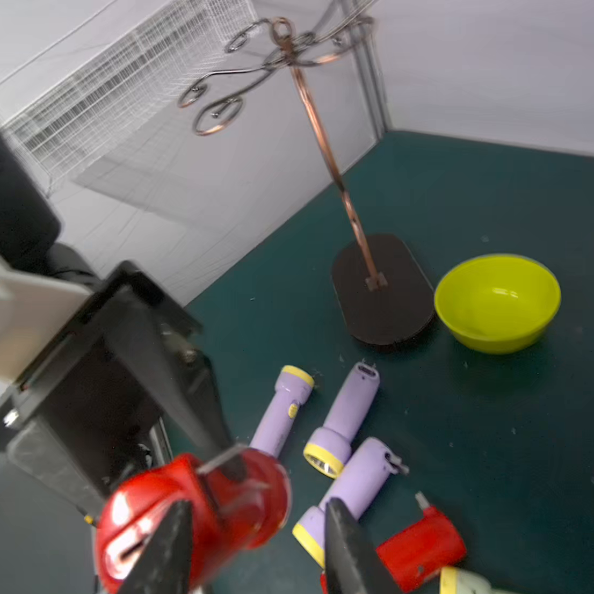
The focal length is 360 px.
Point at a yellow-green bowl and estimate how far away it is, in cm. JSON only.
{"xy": [498, 294], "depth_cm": 43.1}
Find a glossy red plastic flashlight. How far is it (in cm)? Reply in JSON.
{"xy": [240, 511], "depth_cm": 11.5}
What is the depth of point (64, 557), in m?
0.496
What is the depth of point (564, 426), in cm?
33.2
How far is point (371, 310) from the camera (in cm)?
50.1
